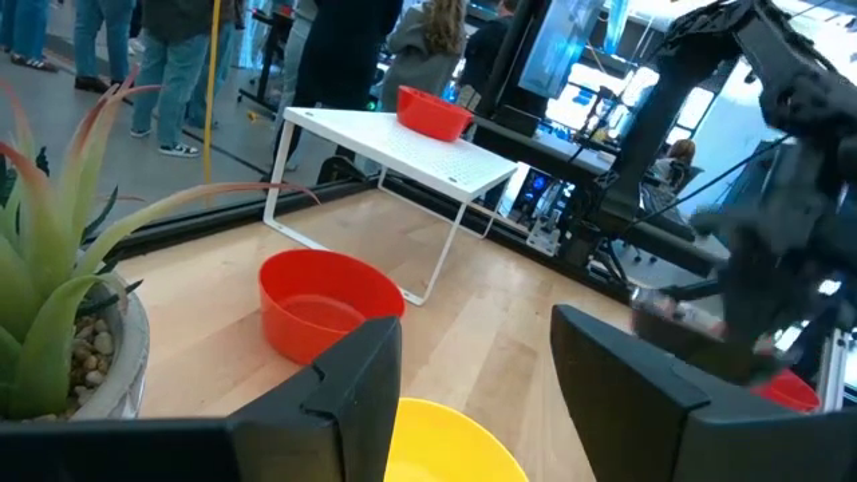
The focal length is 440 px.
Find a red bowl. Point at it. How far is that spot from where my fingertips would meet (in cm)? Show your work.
Where the fingertips would meet: at (472, 321), depth: about 11.0 cm
Red bowl: at (430, 115), depth: about 60.9 cm
Ahead = object depth - fingertip depth = 60.9 - 11.0 = 49.9 cm
Right of the fingertips: about -1.2 cm
Down from the fingertips: about -20.1 cm
Straight-line distance = sqrt(ahead^2 + right^2 + down^2) = sqrt(49.9^2 + (-1.2)^2 + (-20.1)^2) = 53.8 cm
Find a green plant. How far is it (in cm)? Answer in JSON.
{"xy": [48, 279], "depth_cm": 16.5}
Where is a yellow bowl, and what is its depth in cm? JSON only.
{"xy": [445, 450], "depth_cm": 26.6}
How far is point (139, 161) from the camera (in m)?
2.204
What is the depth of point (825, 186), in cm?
35.2
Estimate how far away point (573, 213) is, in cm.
73.1
